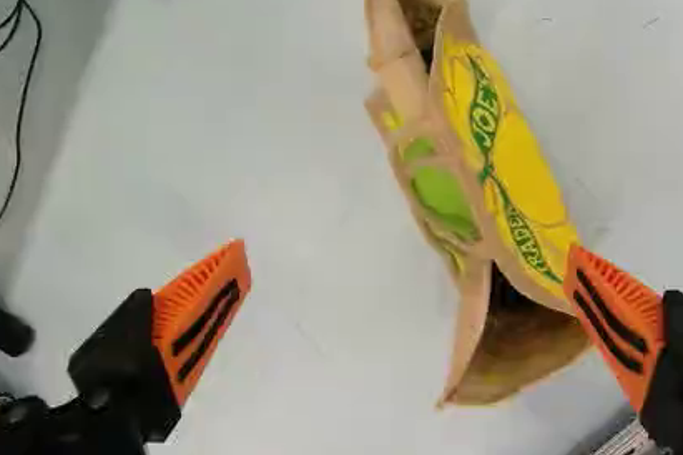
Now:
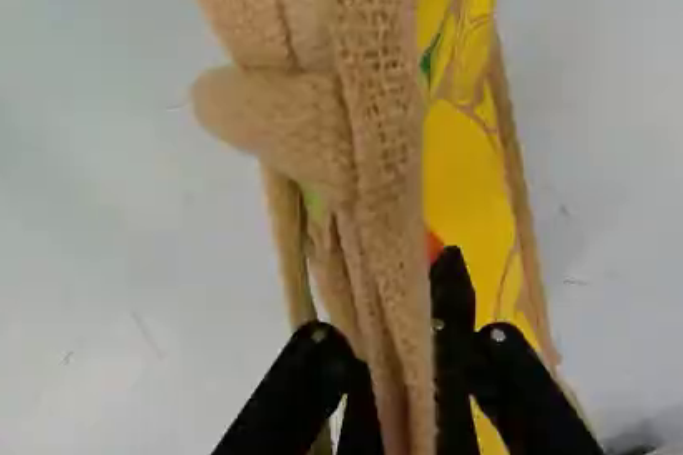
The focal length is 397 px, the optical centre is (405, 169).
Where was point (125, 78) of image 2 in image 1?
[267, 172]
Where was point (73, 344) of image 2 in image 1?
[263, 364]
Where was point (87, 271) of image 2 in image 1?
[264, 307]
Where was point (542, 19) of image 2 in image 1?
[516, 56]
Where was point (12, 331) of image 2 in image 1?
[222, 364]
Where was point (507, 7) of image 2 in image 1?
[490, 57]
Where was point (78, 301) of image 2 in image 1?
[262, 330]
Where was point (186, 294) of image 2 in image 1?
[331, 307]
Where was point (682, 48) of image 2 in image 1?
[621, 44]
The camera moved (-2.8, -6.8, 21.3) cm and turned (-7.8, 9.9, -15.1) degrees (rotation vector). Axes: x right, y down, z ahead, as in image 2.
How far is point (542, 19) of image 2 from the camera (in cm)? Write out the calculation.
In image 1: (516, 56)
Lens distortion: small
Without the rotation = (516, 56) rotated by (7.8, -9.9, 15.1) degrees = (481, 26)
Shift in x = 481 - 542 = -61 px
Pixels from centre = 481 - 405 = 76 px
Depth = (focal length · move right - pixels from centre · move ahead) / shift = (397 · (-2.8) - 76 · 21.3) / (-61) = (-1111.6 - 1618.8) / (-61) = -2730.4 / (-61) = 44.8 cm
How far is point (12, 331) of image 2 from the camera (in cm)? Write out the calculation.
In image 1: (222, 364)
Lens distortion: too large to triangulate
Estimated depth ≈ 55.1 cm
